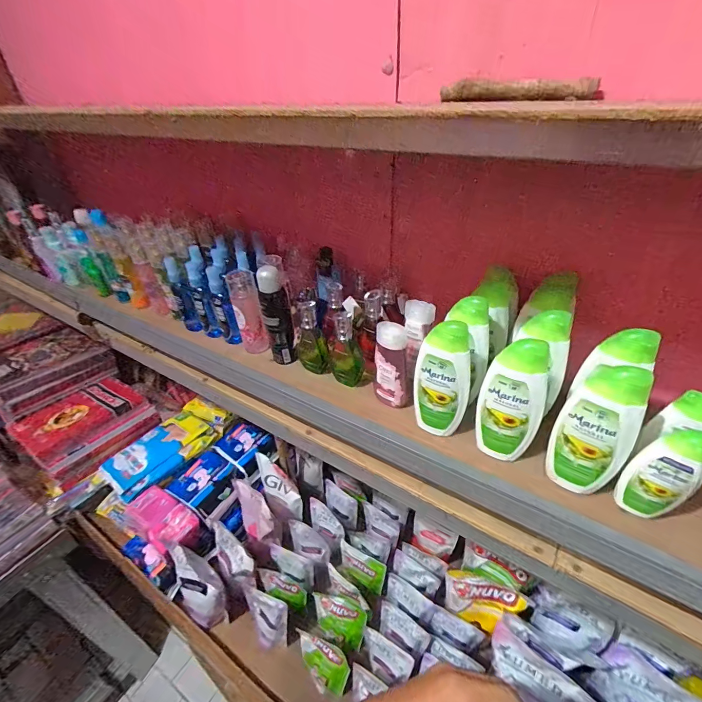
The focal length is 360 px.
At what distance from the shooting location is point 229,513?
760 millimetres

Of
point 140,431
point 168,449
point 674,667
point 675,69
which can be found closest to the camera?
point 675,69

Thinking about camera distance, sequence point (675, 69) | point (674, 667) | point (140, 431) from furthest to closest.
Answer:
point (140, 431), point (674, 667), point (675, 69)

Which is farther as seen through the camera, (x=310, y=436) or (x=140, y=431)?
(x=140, y=431)

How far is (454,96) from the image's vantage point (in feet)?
1.471

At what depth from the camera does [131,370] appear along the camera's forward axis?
3.550ft

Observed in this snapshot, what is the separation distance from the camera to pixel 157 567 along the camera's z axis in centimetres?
68.6

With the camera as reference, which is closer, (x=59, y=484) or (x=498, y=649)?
(x=498, y=649)

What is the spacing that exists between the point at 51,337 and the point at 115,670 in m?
1.058

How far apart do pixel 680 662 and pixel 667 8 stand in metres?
0.812

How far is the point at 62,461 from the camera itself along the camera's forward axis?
0.821 metres

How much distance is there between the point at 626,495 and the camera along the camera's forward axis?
38.6 cm

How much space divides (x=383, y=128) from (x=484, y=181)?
17.5 centimetres

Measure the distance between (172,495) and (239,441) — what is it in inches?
6.69

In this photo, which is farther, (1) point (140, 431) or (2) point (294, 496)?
(1) point (140, 431)

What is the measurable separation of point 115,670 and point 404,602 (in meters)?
1.144

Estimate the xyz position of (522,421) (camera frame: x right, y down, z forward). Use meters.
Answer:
(0.193, 0.079, 0.406)

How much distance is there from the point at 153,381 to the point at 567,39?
123.3 centimetres

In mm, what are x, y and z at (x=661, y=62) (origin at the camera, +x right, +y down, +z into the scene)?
(320, -296, 370)

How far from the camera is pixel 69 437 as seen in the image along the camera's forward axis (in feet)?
2.748

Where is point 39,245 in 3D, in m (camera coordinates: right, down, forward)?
(-0.815, -0.277, 0.942)

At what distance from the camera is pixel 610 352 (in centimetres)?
39.1

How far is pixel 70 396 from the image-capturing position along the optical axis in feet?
3.092
